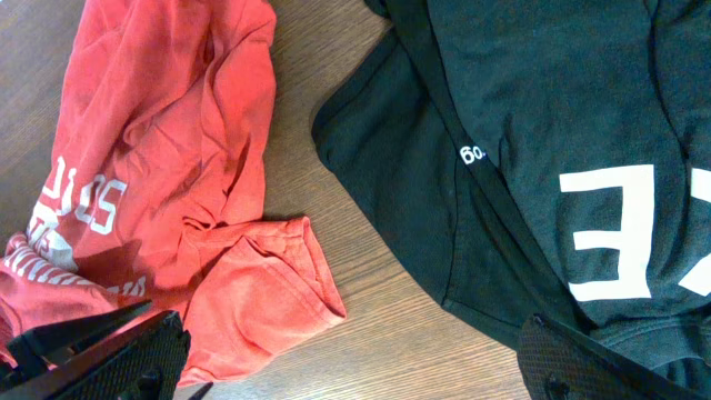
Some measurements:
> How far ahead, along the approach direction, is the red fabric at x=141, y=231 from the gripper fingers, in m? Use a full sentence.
Moving straight along its axis, the tool tip reaches the level of the red fabric at x=141, y=231 after 0.207 metres.
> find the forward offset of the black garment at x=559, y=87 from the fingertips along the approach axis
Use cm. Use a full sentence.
Only counting the approach direction, the black garment at x=559, y=87 is forward of the fingertip plane by 15.2 centimetres.
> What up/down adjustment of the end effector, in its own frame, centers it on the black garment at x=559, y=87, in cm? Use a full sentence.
The TCP, moving up or down in the tool frame to center on the black garment at x=559, y=87, needs to go 4.3 centimetres up.
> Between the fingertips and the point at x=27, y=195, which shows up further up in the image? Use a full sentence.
The point at x=27, y=195 is further up in the image.
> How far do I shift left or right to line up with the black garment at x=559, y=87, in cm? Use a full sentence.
In the left-right direction, the black garment at x=559, y=87 is displaced from the claw by 12.3 centimetres to the right.
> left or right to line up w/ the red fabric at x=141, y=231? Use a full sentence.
From the hand's current position, the red fabric at x=141, y=231 is to the left.
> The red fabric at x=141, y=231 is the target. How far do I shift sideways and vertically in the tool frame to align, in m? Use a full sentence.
In the tool frame, pointing the fingers straight at the red fabric at x=141, y=231 calls for a shift of 0.191 metres to the left and 0.089 metres down.
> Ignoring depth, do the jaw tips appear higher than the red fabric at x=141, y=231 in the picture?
No.
